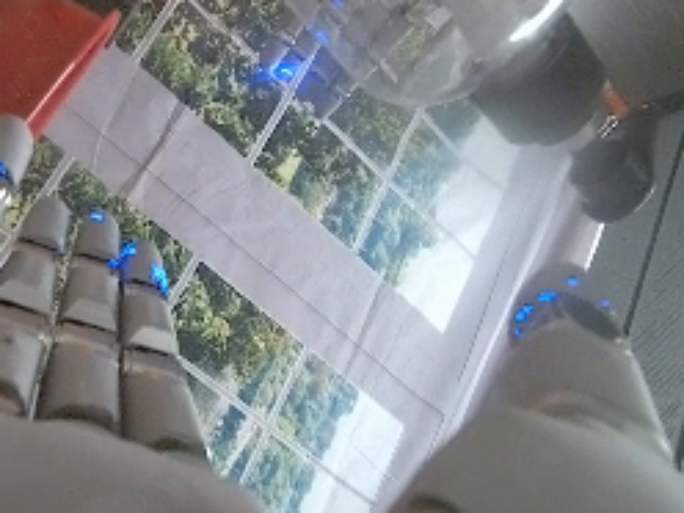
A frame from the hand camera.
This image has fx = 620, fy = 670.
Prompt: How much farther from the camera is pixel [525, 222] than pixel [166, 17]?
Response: Roughly 13.6 inches.

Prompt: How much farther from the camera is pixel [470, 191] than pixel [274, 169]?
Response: Roughly 8.6 inches.

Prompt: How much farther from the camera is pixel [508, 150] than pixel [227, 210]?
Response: Roughly 13.4 inches.

